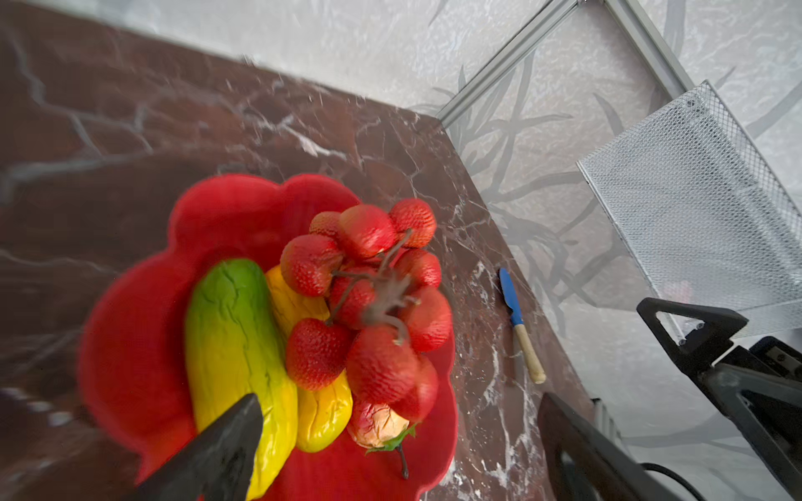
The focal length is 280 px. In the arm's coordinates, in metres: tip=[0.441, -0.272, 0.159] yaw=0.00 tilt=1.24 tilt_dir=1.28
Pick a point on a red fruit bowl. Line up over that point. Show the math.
Red fruit bowl: pixel (238, 216)
Spot straight below the gripper: (280, 442)
Gap right in the picture ≈ -0.061 m
Gap up in the picture ≈ 0.121 m
Picture right, in the arm's axes = (cos(yaw), sin(yaw)) = (cos(0.00), sin(0.00)) = (1.000, 0.000)
Picture up, in the arm's axes = (-sin(yaw), cos(yaw)) = (0.000, 1.000)
Move = gap right × picture right + gap up × picture up = -0.061 × (1.000, 0.000) + 0.121 × (0.000, 1.000) = (-0.061, 0.121) m
Goal = tip + move = (0.441, -0.272) + (-0.061, 0.121) = (0.380, -0.151) m
Length of the move = √((-0.061)² + 0.121²) = 0.136 m
Lined up before moving (within 0.02 m)? 0.136 ≥ 0.02, so no
